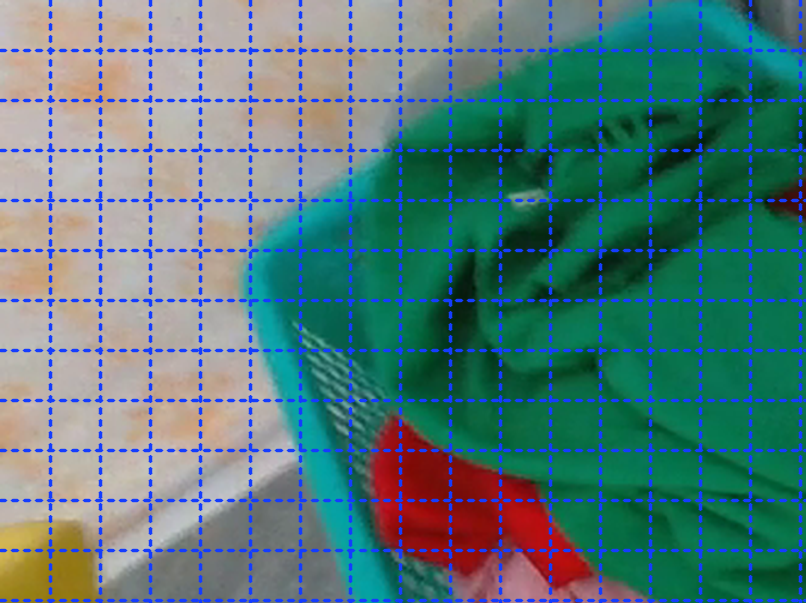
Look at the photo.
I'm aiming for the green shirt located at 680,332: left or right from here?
right
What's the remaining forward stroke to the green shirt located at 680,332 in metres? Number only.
0.174
